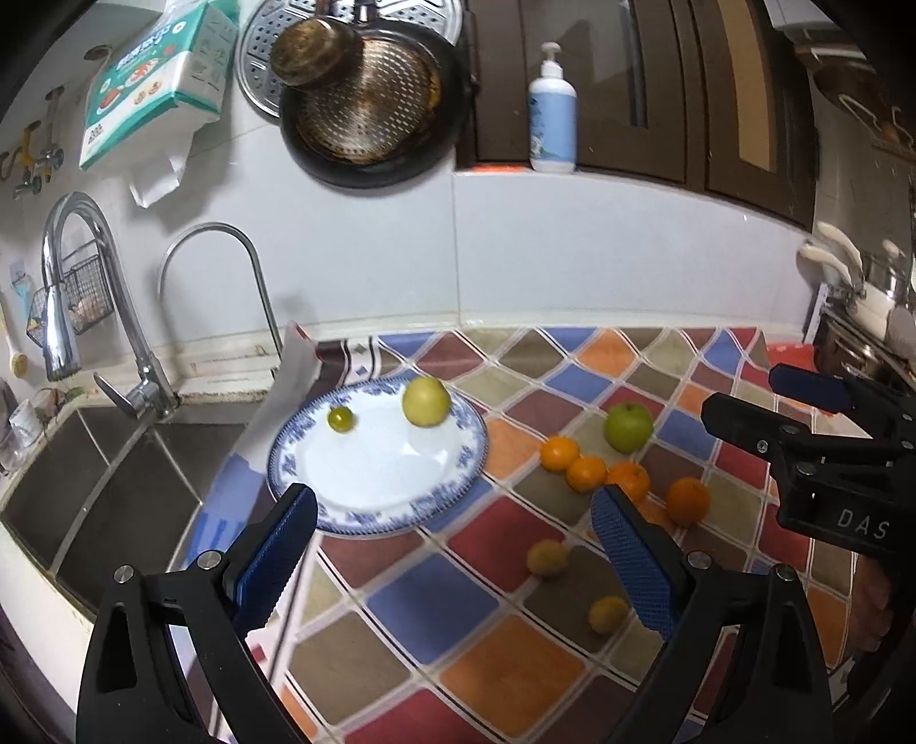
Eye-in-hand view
object width the yellow pear at x=425, y=400 (cm) = 5.1
farther from camera (the yellow pear at x=425, y=400 vs the blue-rimmed plate at x=452, y=486) = yellow pear
